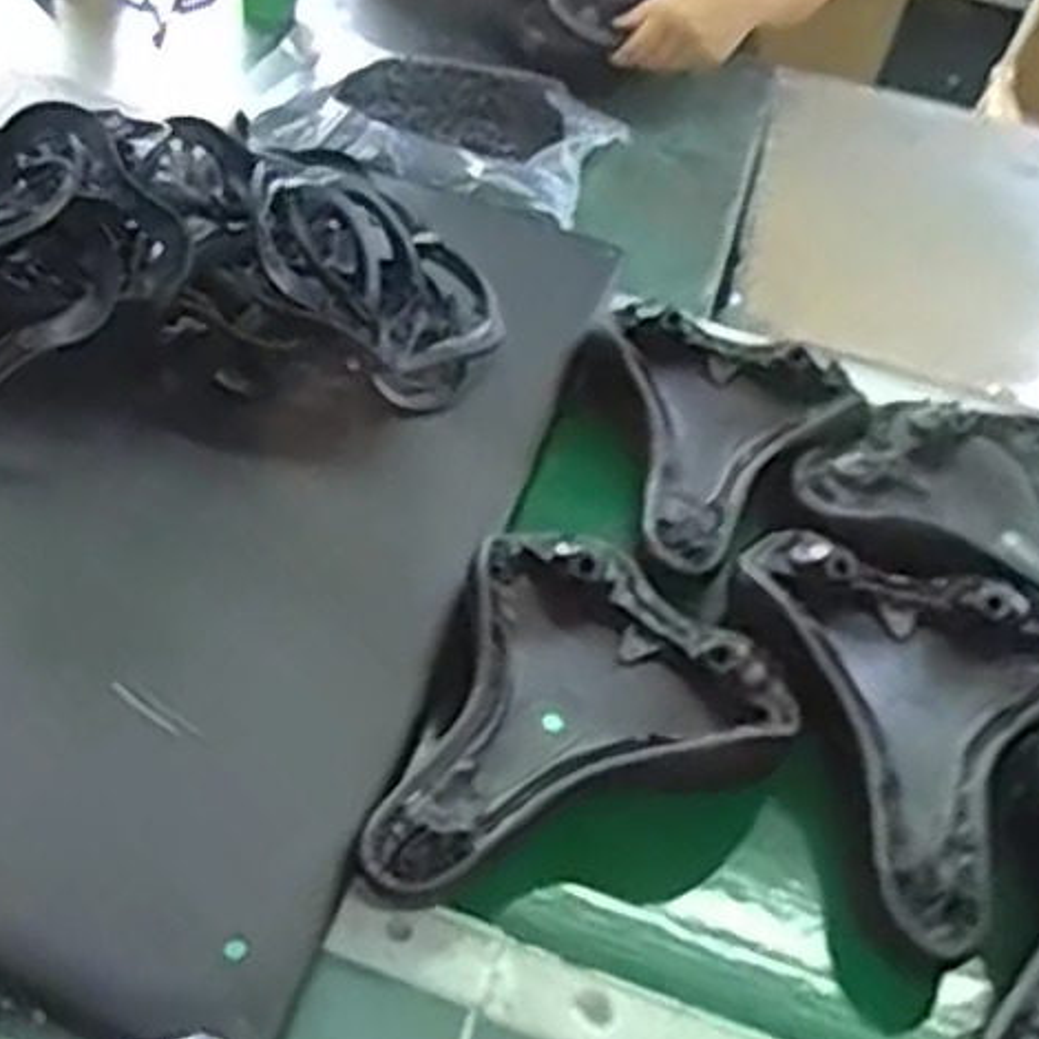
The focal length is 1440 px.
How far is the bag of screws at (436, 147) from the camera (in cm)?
120.5
